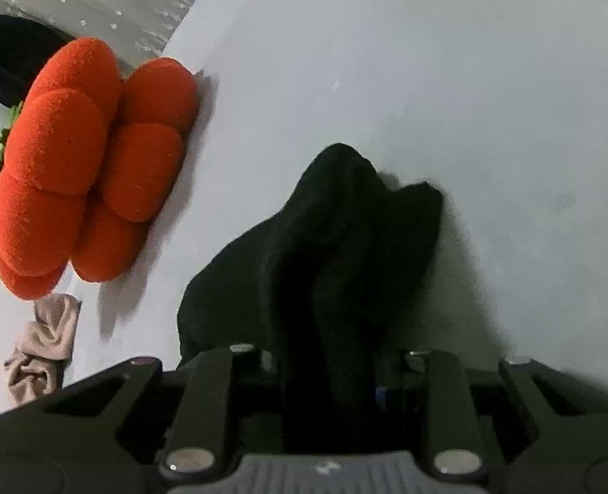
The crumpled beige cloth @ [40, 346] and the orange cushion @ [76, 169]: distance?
Roughly 577 millimeters in a straight line.
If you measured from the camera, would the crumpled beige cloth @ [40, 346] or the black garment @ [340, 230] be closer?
The black garment is the nearer one.
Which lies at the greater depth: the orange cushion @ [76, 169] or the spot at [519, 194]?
Looks like the orange cushion @ [76, 169].
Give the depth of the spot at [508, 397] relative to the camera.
Its depth is about 79 millimeters.
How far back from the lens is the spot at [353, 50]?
I'd estimate 294 millimeters.
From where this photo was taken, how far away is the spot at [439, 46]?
217 millimeters or so.
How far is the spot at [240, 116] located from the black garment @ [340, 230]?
The distance is about 323 millimeters.
